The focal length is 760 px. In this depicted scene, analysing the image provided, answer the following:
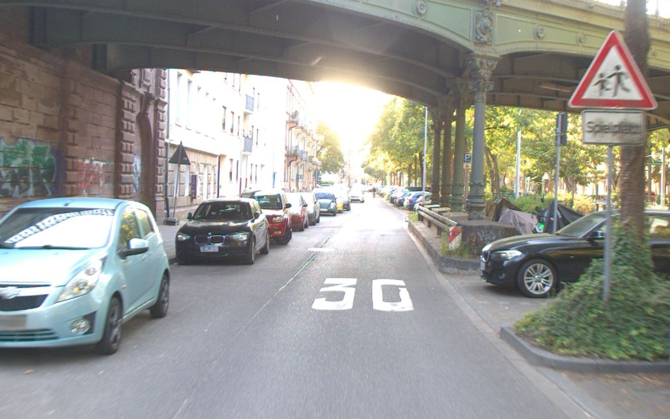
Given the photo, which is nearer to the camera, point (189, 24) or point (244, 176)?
point (189, 24)

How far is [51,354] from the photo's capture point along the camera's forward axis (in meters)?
7.73

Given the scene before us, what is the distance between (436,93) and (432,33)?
898 cm

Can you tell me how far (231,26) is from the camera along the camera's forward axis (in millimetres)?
18044

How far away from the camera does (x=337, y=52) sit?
938 inches

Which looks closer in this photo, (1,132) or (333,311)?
(333,311)

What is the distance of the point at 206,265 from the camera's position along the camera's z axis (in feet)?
57.3

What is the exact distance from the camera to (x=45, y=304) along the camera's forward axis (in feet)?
23.2

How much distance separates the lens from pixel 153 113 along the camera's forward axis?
89.3 feet

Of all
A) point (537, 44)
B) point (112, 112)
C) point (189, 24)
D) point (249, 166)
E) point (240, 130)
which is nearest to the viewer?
point (189, 24)

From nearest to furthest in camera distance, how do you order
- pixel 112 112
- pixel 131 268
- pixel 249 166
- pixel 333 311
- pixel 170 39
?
pixel 131 268 → pixel 333 311 → pixel 170 39 → pixel 112 112 → pixel 249 166

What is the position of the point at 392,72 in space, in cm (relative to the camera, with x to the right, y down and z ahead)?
(187, -430, 2503)

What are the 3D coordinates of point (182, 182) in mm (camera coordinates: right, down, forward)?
(-6374, -1101, 32088)

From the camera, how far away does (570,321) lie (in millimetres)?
7564

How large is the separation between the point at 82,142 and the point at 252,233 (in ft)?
20.5

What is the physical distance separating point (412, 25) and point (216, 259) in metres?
6.52

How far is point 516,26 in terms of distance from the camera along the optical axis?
1864 centimetres

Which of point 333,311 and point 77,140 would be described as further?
point 77,140

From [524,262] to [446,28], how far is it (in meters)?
6.91

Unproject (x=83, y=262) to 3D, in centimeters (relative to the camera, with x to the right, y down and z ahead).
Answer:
(-248, 50, 758)

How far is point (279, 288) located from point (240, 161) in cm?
3777

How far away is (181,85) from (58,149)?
1316 cm

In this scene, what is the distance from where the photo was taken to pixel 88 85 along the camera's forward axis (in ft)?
67.7
